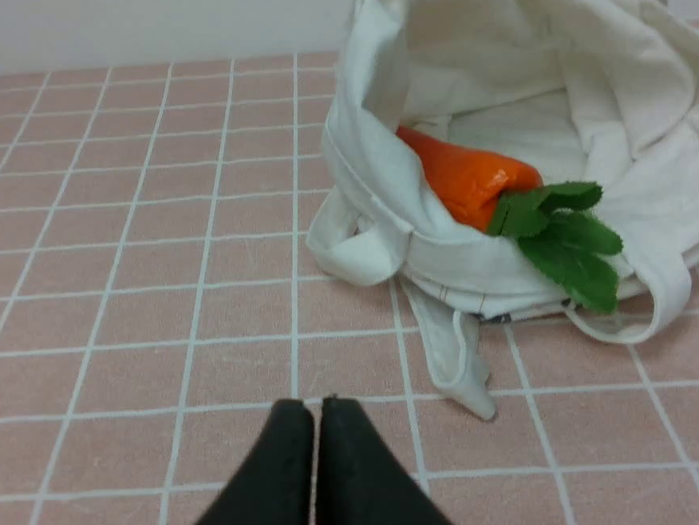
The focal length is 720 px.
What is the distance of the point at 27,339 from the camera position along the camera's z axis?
12.86 inches

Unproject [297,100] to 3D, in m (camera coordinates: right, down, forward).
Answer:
(-0.036, -0.112, 0.497)

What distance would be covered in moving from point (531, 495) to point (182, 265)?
200mm

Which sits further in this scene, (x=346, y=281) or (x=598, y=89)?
(x=598, y=89)

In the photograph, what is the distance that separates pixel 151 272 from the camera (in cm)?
36.1

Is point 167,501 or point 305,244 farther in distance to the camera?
point 305,244

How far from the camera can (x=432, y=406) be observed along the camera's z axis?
0.29 m

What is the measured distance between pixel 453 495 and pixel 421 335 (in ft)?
0.23

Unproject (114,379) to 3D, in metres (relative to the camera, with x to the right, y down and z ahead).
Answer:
(-0.102, 0.051, 0.306)

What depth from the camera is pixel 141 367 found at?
0.31m

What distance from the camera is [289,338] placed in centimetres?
32.3

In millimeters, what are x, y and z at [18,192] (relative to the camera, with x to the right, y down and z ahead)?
(-198, -42, 421)

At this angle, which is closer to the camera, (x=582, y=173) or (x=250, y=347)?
(x=250, y=347)

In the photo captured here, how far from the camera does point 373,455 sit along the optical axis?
0.310 ft

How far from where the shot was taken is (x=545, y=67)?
43.9 centimetres

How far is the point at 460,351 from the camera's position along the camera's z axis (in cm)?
28.6

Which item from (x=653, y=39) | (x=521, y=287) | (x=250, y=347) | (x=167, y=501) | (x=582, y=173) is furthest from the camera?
(x=582, y=173)

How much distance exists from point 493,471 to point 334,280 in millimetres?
124

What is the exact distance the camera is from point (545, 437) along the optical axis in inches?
10.97

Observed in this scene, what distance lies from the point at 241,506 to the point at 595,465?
218 millimetres

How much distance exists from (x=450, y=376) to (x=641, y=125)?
202 millimetres

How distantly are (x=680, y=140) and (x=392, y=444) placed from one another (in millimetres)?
220

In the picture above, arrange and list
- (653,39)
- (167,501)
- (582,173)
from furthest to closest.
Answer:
(582,173), (653,39), (167,501)
